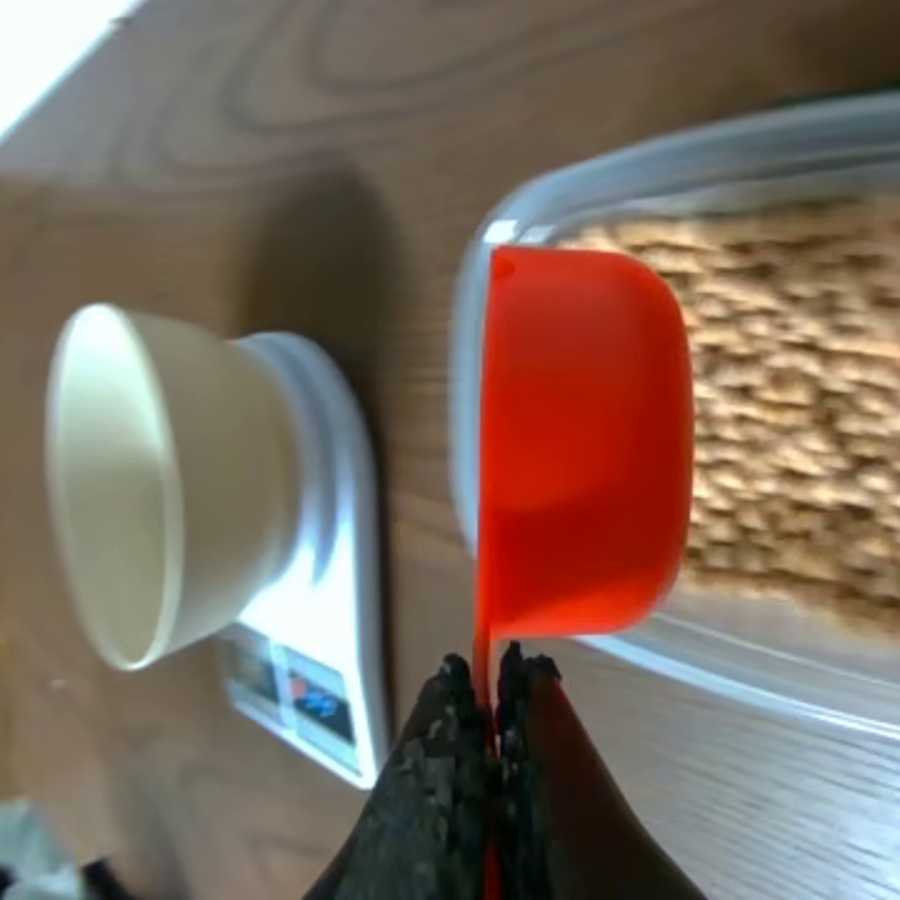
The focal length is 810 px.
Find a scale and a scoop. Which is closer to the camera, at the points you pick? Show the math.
Scale: pixel (301, 646), depth ≈ 40.9 cm
Scoop: pixel (588, 366), depth ≈ 9.8 cm
Compare the depths: 9.8 < 40.9
Answer: scoop
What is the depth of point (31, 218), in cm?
78.4
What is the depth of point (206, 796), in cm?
57.5
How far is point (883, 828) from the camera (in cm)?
22.2
